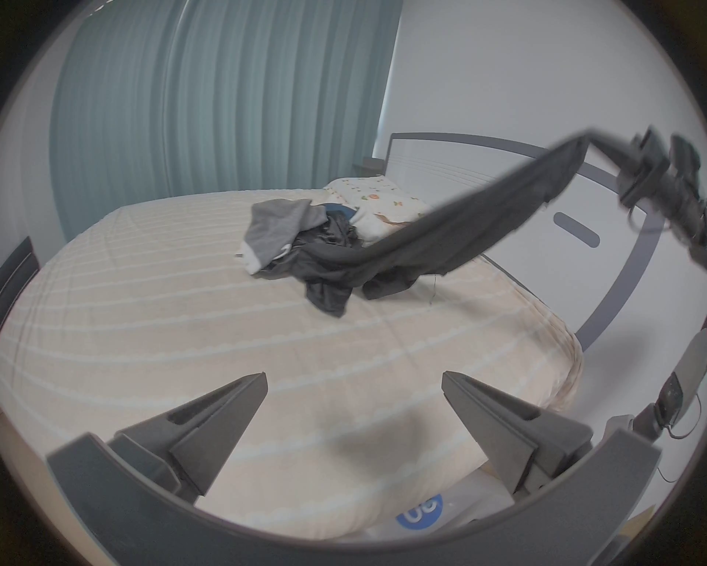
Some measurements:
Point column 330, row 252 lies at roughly 34.3 cm from the camera.
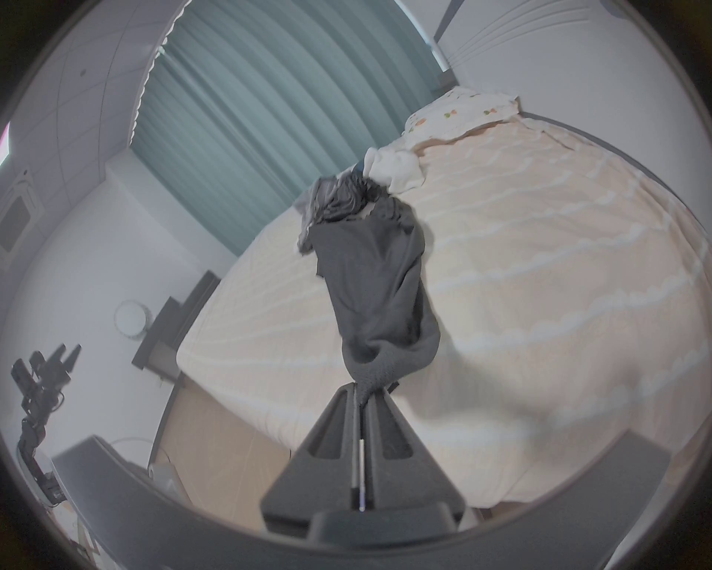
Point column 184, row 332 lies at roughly 195.8 cm from the camera.
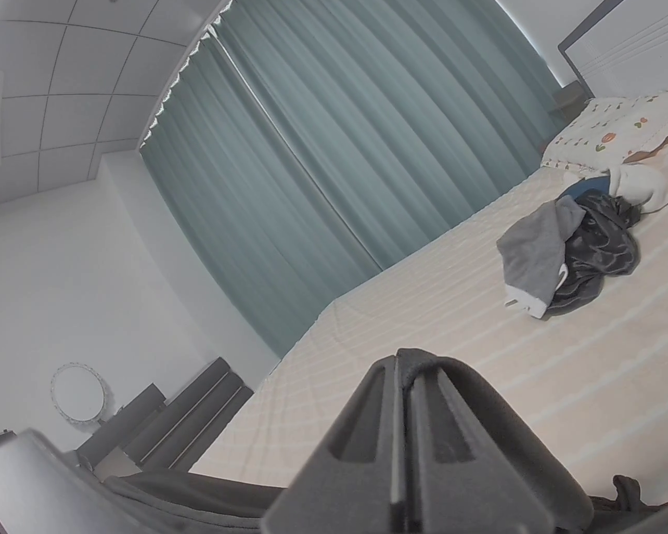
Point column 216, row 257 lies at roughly 272.8 cm from the camera.
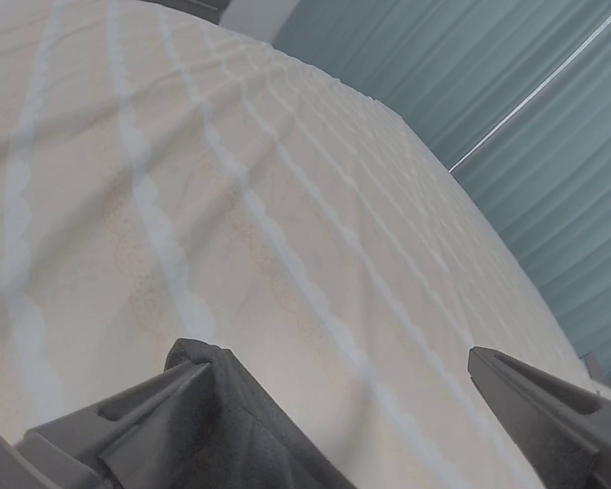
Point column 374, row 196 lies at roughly 32.9 cm from the camera.
